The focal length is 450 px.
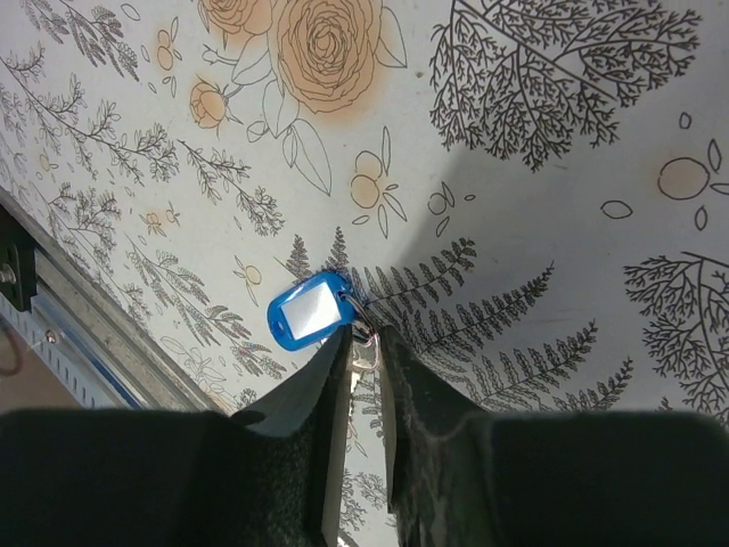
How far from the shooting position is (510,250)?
0.119 m

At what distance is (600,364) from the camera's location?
117mm

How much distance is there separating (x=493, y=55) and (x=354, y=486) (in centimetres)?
17.0

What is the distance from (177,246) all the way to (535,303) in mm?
157

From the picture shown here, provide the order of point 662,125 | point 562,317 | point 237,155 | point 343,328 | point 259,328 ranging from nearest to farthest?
1. point 662,125
2. point 562,317
3. point 343,328
4. point 237,155
5. point 259,328

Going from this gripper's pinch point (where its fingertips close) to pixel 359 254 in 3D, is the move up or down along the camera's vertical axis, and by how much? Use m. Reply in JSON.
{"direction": "up", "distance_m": 0.026}

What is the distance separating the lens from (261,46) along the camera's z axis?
0.141 metres

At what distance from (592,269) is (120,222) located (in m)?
0.214

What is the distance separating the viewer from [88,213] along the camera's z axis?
0.236m

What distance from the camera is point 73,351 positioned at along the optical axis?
305 millimetres

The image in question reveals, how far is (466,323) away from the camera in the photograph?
13.4 centimetres

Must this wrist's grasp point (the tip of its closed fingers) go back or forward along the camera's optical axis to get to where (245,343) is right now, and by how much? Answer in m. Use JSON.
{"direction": "forward", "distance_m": 0.049}

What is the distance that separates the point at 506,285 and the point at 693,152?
0.170 ft

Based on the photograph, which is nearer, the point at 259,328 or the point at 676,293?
the point at 676,293

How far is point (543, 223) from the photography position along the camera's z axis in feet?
0.369

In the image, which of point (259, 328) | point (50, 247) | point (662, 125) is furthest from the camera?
point (50, 247)

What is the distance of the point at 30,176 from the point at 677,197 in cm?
31.4

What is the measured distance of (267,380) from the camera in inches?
7.84

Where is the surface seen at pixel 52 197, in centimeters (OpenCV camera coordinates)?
(-18.0, -4.6, 25.2)

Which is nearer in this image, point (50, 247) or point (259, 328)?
point (259, 328)

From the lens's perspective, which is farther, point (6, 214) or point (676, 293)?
point (6, 214)

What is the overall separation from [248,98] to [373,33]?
2.05 inches

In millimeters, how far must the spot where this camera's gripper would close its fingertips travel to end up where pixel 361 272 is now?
21

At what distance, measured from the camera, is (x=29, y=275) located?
11.78 inches

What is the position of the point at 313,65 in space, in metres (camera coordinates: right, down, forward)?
(-0.016, -0.064, 0.133)

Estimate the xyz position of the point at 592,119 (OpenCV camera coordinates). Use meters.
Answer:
(0.050, -0.036, 0.099)

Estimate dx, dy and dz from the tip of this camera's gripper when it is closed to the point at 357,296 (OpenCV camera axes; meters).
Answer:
(-0.003, -0.012, 0.005)
